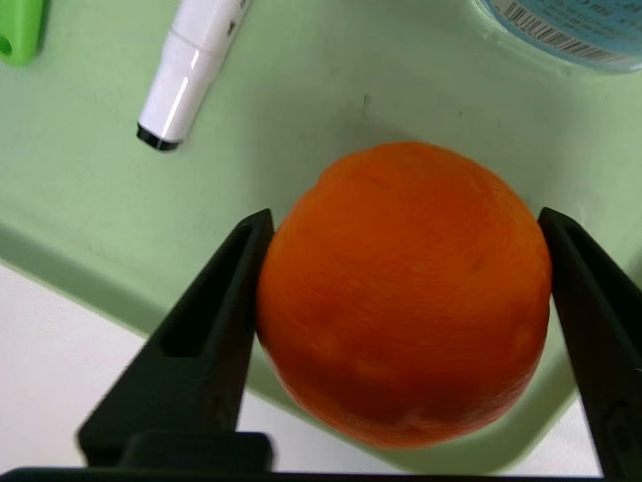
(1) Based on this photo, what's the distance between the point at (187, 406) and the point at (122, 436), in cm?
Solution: about 1 cm
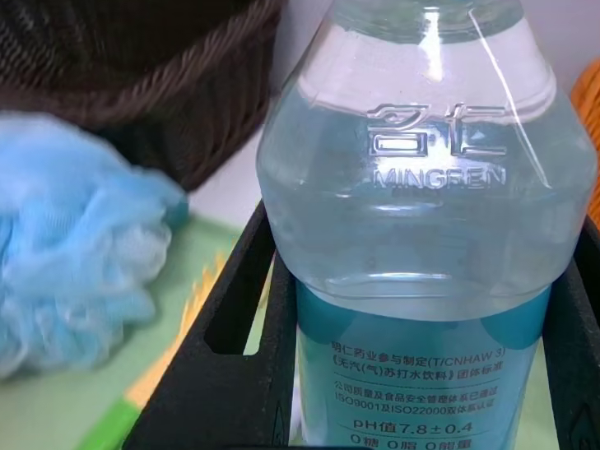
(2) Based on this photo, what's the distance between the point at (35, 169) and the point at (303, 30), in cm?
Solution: about 25 cm
